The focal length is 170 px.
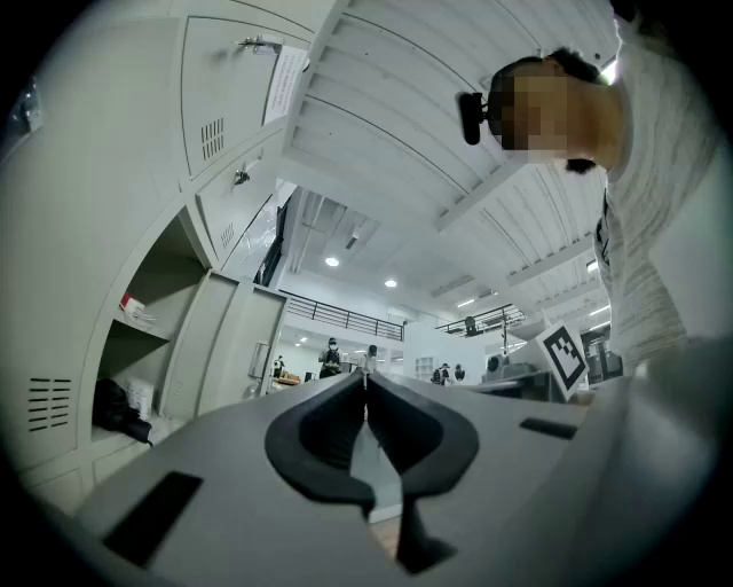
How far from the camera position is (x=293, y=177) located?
4.406 feet

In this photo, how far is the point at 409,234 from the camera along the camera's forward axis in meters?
2.036

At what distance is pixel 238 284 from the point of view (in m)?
0.431

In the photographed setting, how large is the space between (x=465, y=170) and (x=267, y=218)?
1.794m

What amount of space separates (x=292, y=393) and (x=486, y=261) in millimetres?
3015

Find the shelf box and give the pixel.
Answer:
[134, 307]

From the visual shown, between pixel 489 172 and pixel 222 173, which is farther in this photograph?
pixel 489 172

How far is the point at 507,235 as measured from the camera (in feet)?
6.258

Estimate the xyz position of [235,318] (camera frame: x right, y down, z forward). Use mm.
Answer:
(-349, 69, 396)

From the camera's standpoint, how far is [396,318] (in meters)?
6.070

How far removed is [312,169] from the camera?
4.275ft

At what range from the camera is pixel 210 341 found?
0.350 meters

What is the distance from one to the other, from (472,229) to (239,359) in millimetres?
2488

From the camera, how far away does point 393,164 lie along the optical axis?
1.425 m

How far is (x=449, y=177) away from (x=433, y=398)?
200.6 cm

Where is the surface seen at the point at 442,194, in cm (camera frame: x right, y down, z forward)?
(82.5, -105.5, 162.1)

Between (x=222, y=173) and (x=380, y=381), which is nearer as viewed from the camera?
(x=380, y=381)

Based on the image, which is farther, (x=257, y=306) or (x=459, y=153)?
(x=459, y=153)
